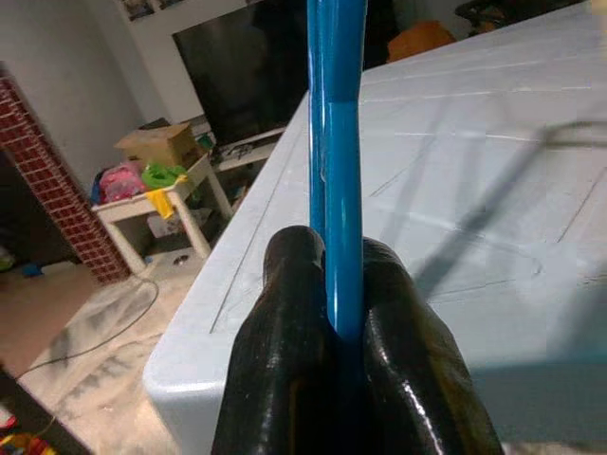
Checking: how far is the spot at pixel [435, 262] from my camera right now?
(A) 24.7 cm
(B) 10.0 cm
(C) 6.3 cm
(D) 15.7 cm

D

What distance is the spot at pixel [358, 177] from the camera at?
(A) 1.6 cm
(B) 6.8 cm
(C) 2.6 cm
(D) 4.2 cm

B

Order the spot at pixel [92, 414] and the spot at pixel [18, 401] by distance to the camera: which is closest?
(A) the spot at pixel [92, 414]
(B) the spot at pixel [18, 401]

B

How far is the spot at pixel [435, 125] beyond the spot at pixel [419, 248] as seen from the camera?
(A) 13.7 cm
(B) 2.6 cm
(C) 4.5 cm
(D) 7.9 cm

A

Is the separation between the spot at pixel [352, 351] and the camera under 10 cm?
(A) Yes
(B) No

A

What is the true 3D distance from the spot at pixel [92, 414] to the spot at pixel [435, 125]?
(A) 217.6 cm
(B) 132.3 cm

B

distance the spot at pixel [352, 351] and the spot at pixel [419, 248]
(A) 23.8 cm
(B) 2.6 cm
(C) 5.4 cm
(D) 11.3 cm

D

